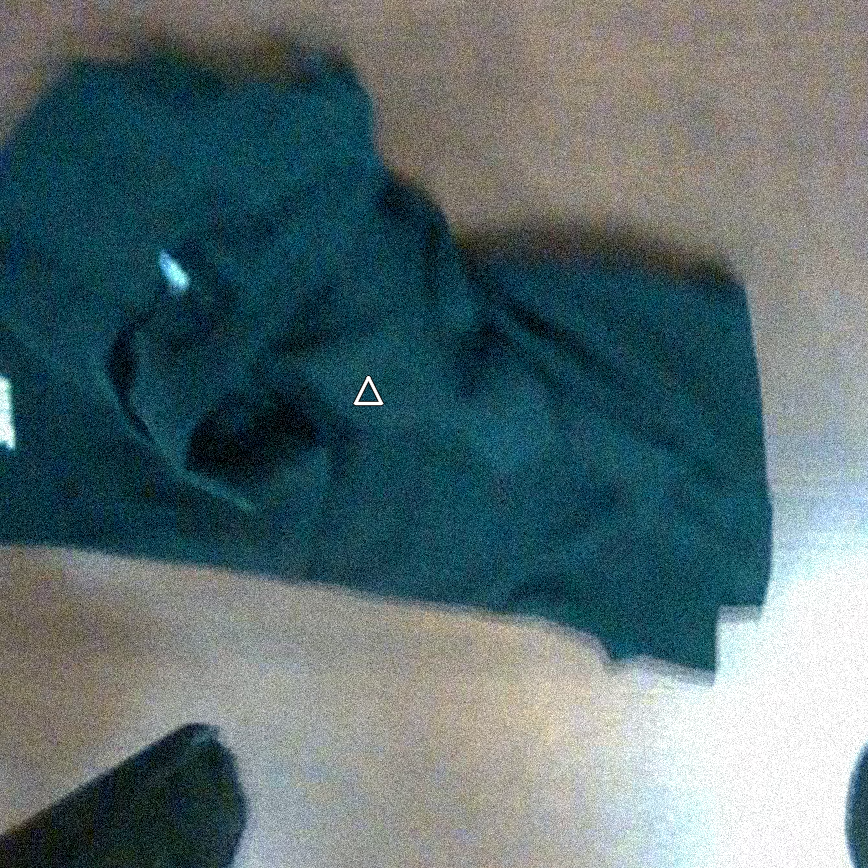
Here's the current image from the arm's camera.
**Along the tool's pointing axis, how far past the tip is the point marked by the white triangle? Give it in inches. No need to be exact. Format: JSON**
{"answer_in": 8}

